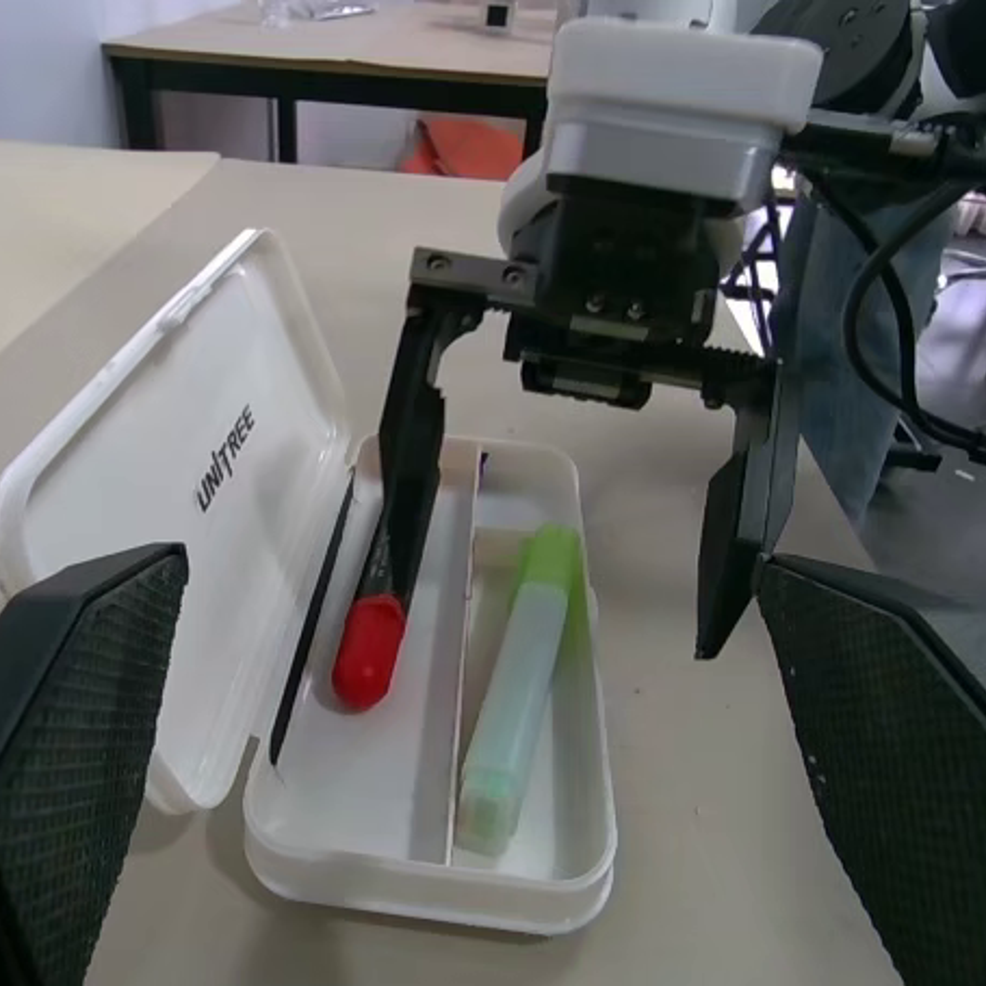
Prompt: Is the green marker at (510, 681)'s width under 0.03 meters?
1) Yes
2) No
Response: 1

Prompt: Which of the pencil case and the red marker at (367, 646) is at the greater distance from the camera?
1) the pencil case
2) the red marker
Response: 2

